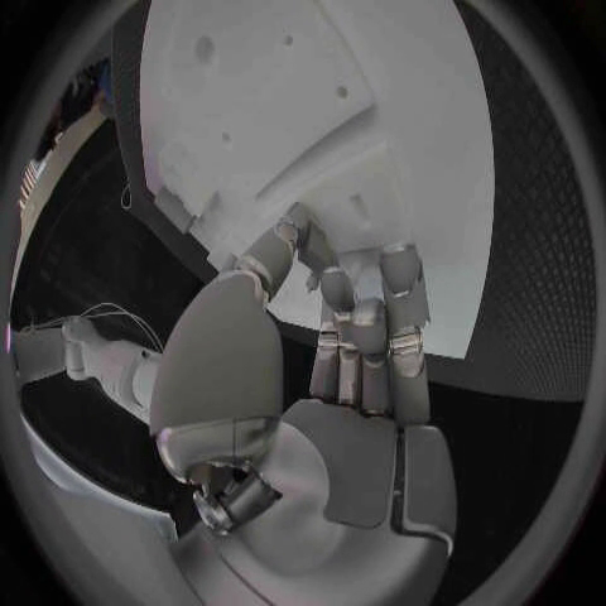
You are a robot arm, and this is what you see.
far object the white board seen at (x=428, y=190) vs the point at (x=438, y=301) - the point at (x=438, y=301)
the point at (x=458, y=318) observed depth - 5 inches
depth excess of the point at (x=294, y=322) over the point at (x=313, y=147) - 12 inches
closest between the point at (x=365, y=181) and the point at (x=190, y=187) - the point at (x=365, y=181)
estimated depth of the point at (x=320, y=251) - 5 inches
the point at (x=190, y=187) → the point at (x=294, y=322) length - 12 inches
